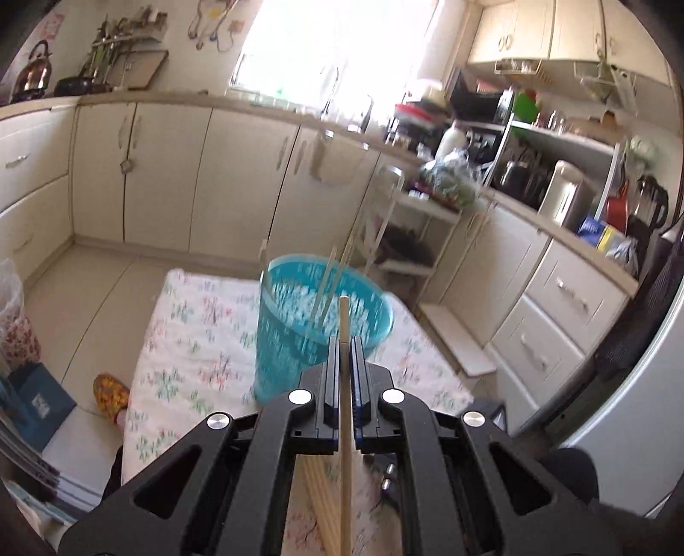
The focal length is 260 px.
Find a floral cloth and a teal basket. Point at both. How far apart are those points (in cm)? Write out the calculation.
Floral cloth: at (196, 363), depth ~ 28.7 cm
Teal basket: at (290, 344), depth ~ 20.3 cm
Offset in the image plane ~ 15.6 cm
Depth offset = 28.7 - 20.3 = 8.4 cm
Straight-line distance = sqrt(offset in the image plane**2 + depth offset**2) = sqrt(15.6**2 + 8.4**2) = 17.7 cm
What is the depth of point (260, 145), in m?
0.925
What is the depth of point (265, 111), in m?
0.853
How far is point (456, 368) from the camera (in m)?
0.760
